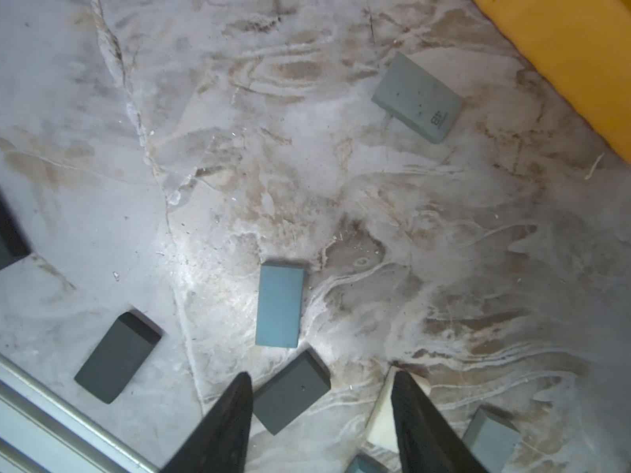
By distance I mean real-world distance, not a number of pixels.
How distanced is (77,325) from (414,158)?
8.67 inches

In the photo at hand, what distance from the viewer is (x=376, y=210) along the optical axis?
15.6cm

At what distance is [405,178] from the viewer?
15.4 cm

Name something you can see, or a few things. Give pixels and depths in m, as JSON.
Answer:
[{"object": "grey eraser", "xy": [417, 97], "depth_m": 0.141}]

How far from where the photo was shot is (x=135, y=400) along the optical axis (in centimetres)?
16.8

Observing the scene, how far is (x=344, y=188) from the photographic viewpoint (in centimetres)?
15.5

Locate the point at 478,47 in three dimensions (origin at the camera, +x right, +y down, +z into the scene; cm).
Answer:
(9.2, -10.0, 14.7)

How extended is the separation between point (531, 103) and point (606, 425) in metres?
0.200

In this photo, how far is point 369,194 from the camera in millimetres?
155

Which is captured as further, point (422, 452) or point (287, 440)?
point (287, 440)

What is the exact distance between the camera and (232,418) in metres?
0.076

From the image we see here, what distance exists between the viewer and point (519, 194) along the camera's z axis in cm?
15.5

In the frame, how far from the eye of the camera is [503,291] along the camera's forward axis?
160mm

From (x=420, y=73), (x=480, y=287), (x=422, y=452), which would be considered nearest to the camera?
(x=422, y=452)

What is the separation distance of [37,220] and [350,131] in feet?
0.610

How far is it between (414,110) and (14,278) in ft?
0.805

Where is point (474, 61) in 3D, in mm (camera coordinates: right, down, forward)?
(91, -93, 147)

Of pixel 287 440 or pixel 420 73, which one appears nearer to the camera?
pixel 420 73
